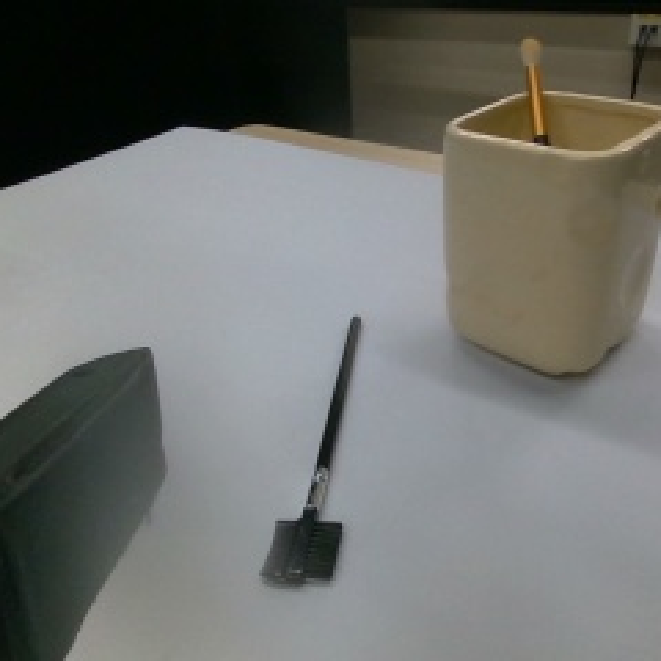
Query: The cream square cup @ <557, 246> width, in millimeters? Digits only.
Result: 95
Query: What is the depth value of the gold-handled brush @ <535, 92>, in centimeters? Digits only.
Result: 29.1
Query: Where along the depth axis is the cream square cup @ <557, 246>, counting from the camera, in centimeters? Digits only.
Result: 24.0
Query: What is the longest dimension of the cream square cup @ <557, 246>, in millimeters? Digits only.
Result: 136
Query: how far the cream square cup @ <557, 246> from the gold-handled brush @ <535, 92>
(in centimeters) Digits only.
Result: 9.7
